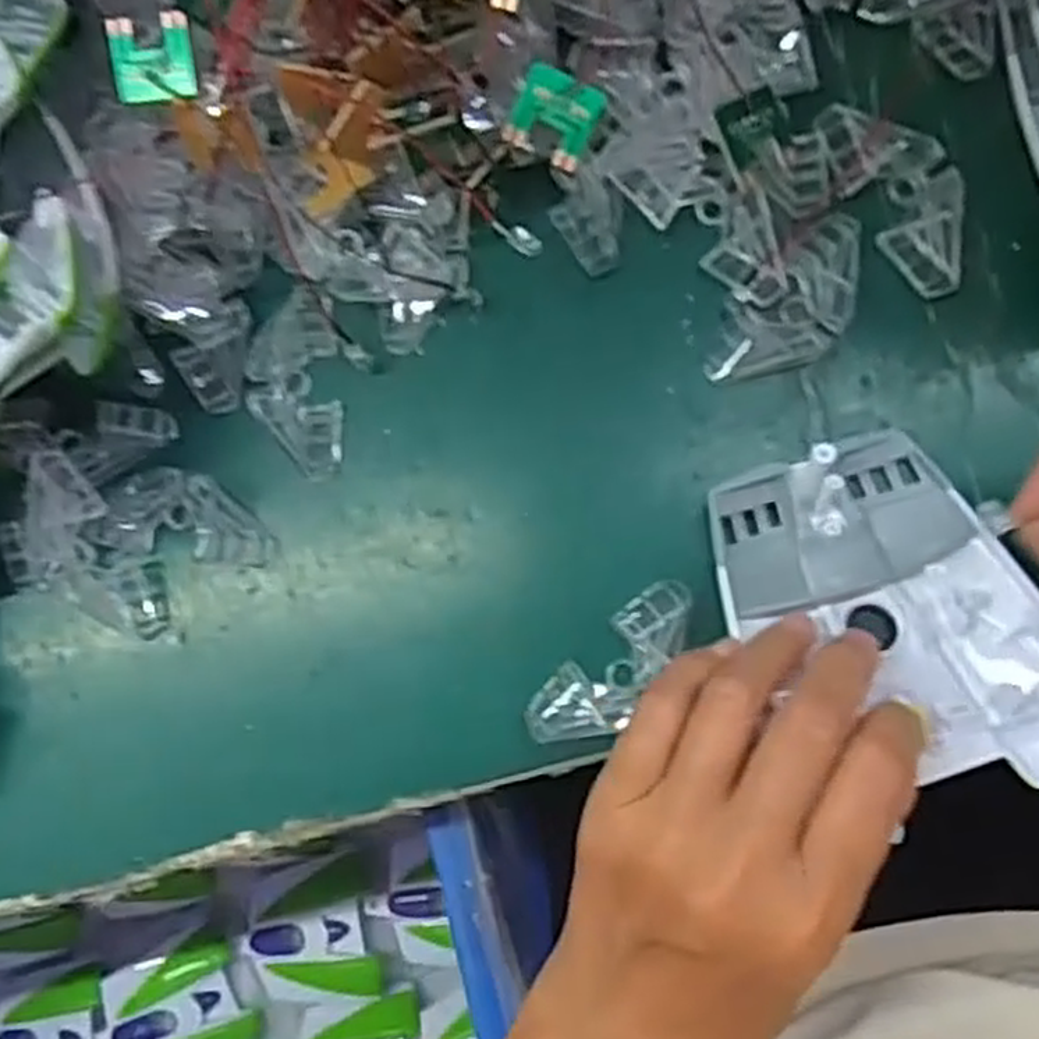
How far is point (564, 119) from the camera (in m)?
0.320
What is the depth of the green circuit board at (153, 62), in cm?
32.9
